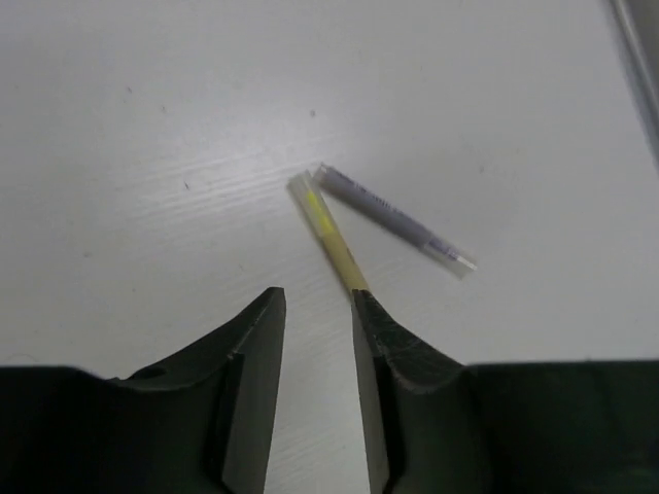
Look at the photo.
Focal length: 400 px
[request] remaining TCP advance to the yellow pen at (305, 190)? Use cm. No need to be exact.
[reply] 9
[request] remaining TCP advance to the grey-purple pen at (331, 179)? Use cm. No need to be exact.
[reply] 10
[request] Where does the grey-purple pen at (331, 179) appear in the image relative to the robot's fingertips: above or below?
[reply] Above.
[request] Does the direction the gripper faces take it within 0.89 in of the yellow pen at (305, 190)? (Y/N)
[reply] N.
